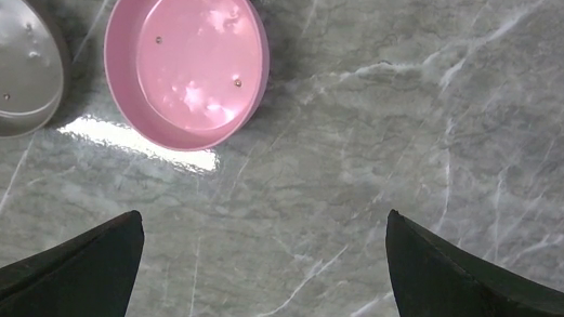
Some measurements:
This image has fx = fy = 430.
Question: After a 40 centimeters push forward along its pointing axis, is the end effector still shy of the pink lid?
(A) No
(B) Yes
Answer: A

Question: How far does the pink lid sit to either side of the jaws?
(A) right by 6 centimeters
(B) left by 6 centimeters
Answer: B

